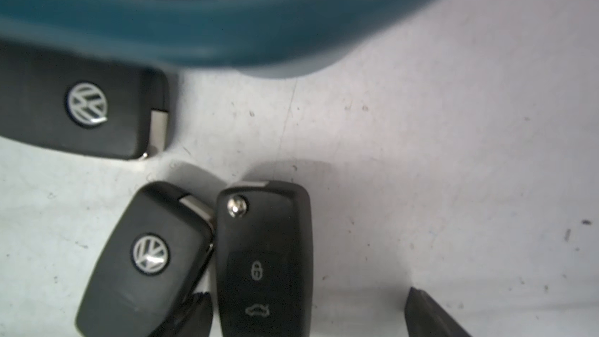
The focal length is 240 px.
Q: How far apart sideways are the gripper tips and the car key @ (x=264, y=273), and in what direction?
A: For the car key @ (x=264, y=273): 1.5 centimeters left.
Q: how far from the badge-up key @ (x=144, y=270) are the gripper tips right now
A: It's 6.2 centimeters.
